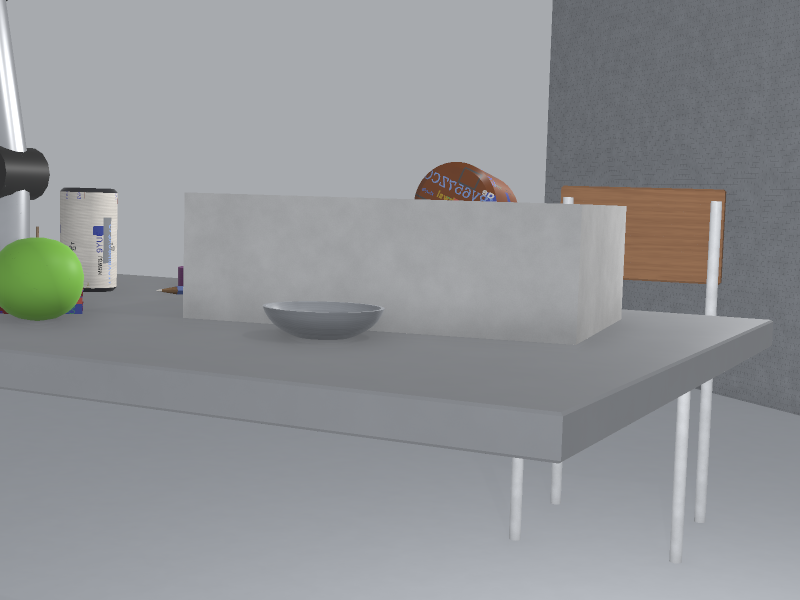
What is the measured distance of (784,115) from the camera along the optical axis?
473.3 cm

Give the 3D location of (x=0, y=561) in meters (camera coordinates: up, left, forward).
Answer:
(-0.561, 0.857, 2.529)

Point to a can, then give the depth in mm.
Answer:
[91,233], 1377 mm

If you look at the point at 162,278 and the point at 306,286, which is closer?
the point at 306,286

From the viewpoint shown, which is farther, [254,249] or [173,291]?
[173,291]

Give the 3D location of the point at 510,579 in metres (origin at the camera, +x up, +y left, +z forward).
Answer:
(-0.596, -0.236, 2.513)

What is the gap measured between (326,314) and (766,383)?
419.6 cm

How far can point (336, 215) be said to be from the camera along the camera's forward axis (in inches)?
42.21

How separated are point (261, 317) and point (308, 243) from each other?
85mm

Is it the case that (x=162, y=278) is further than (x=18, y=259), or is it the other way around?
(x=162, y=278)

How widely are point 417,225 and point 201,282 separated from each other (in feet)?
0.732

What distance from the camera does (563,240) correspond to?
1.006 m

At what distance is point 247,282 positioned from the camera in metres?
1.106

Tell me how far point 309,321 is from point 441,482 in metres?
2.461

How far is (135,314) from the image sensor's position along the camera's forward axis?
1.149 m

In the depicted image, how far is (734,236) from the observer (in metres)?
5.021

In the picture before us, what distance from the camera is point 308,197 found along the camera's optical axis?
42.52 inches

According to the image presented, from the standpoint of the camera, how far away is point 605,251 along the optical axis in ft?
3.707
